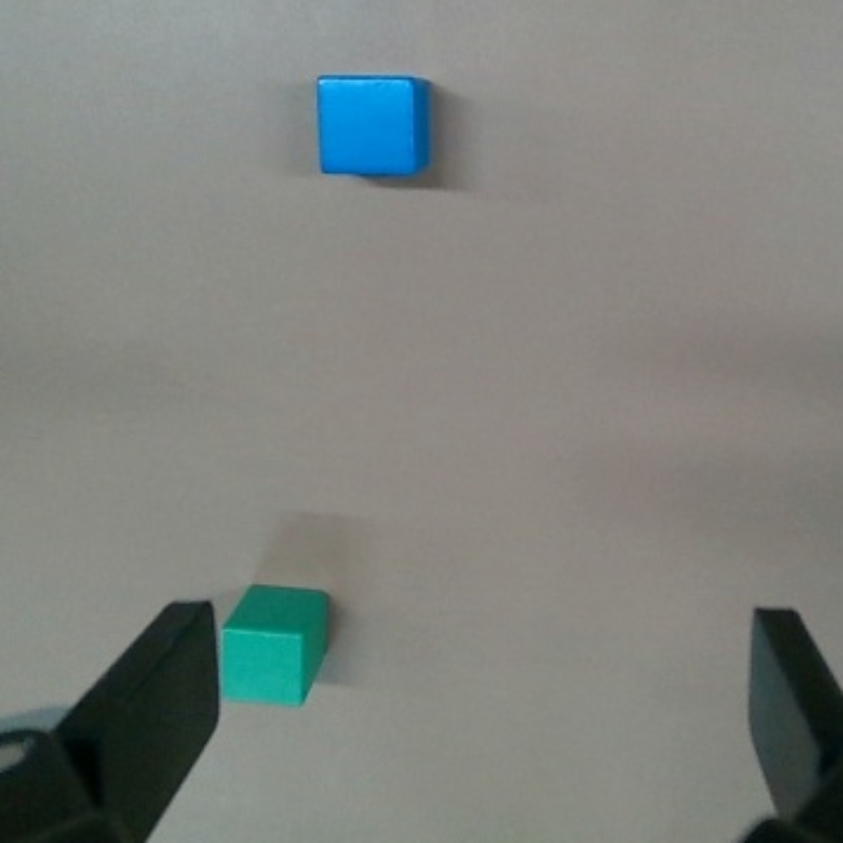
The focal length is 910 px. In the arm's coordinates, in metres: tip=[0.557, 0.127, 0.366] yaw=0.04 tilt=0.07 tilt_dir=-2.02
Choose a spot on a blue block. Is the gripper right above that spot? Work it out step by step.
Blue block: at (372, 118)
Where the gripper would land: (549, 289)
Offset right in the image ~ -0.089 m
Offset up in the image ~ 0.098 m
Image right, in the arm's axes = (cos(yaw), sin(yaw)) = (cos(0.04), sin(0.04)) = (0.999, 0.040)
Image up, in the arm's axes = (-sin(yaw), cos(yaw)) = (-0.040, 0.999)
Move = offset right * image right + offset up * image up = -0.089 * (0.999, 0.040) + 0.098 * (-0.040, 0.999) = (-0.093, 0.094) m
Target = tip + move = (0.557, 0.127) + (-0.093, 0.094) = (0.464, 0.221) m
Length of the move = sqrt((-0.093)**2 + 0.094**2) = 0.132 m
Lined up (within 0.02 m)? 0.132 >= 0.02, so no
